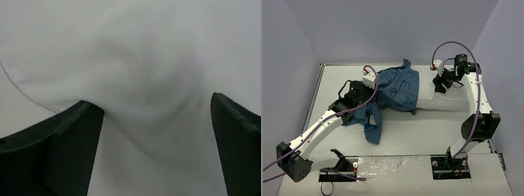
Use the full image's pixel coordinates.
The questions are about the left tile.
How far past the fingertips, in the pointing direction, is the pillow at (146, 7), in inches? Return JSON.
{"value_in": 1.8}

